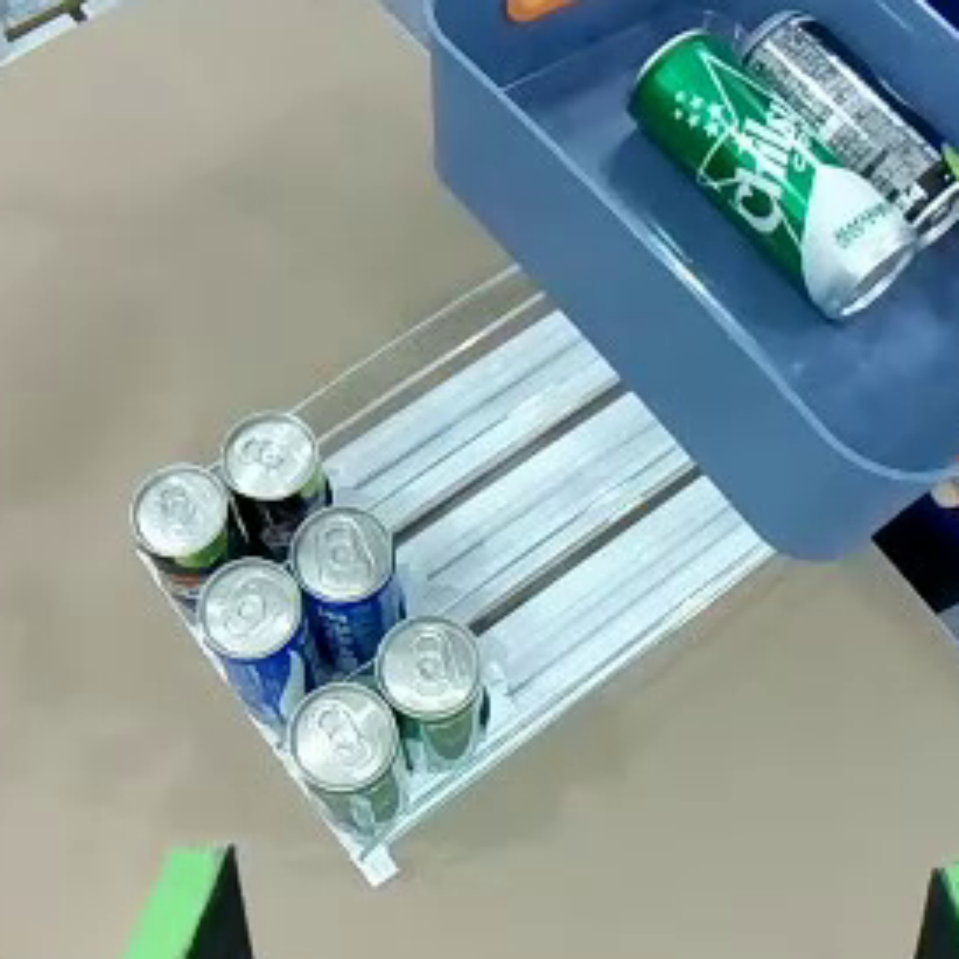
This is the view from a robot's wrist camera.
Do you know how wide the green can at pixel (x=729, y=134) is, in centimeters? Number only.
4.9

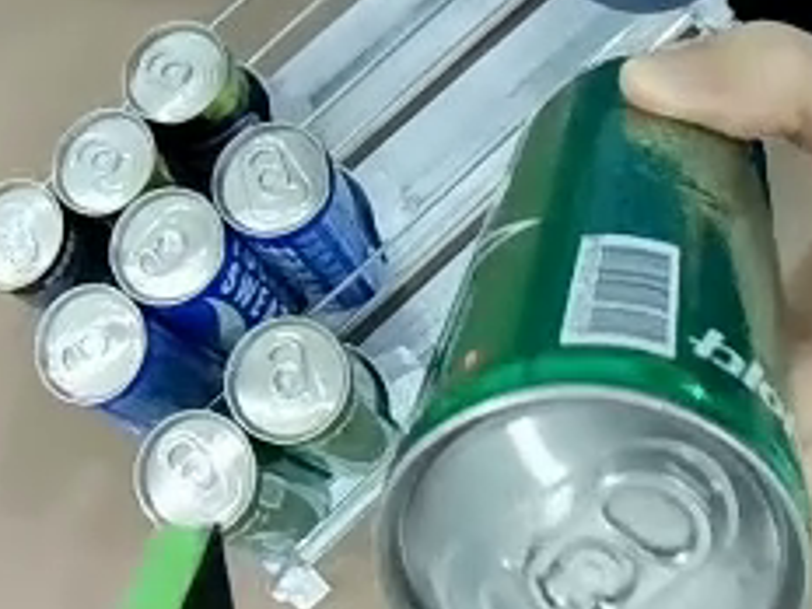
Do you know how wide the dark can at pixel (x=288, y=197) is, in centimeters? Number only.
5.0

